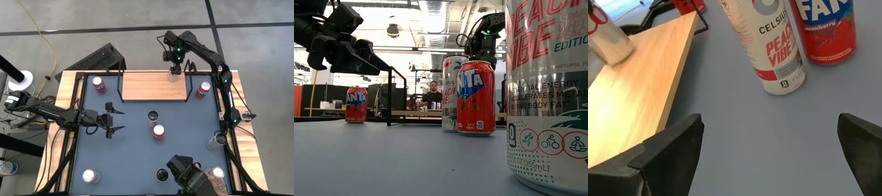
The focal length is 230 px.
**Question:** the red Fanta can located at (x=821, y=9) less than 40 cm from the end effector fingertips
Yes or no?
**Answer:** yes

